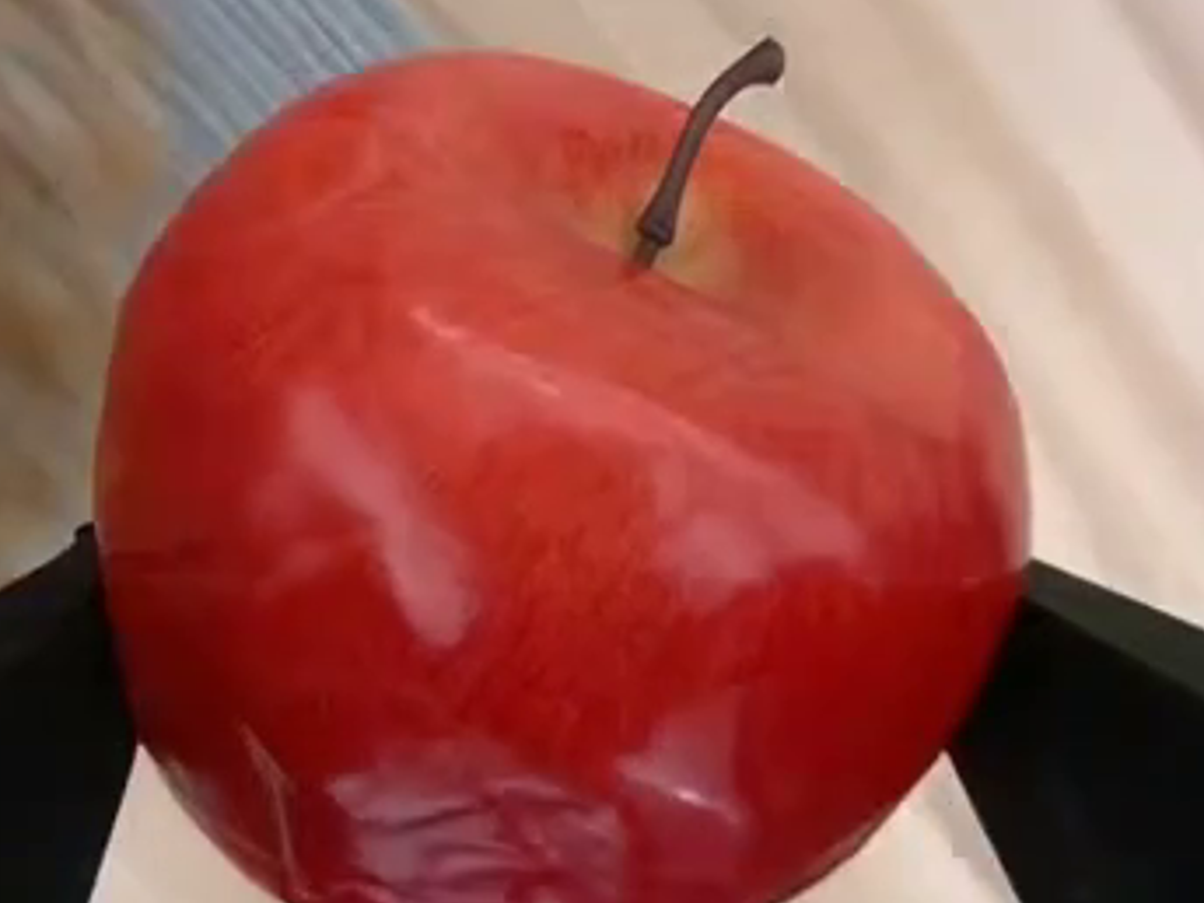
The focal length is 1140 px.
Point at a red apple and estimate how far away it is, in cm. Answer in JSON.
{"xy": [554, 488], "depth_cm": 7.3}
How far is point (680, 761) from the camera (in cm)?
7.6
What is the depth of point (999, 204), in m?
0.202
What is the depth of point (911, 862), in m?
0.250
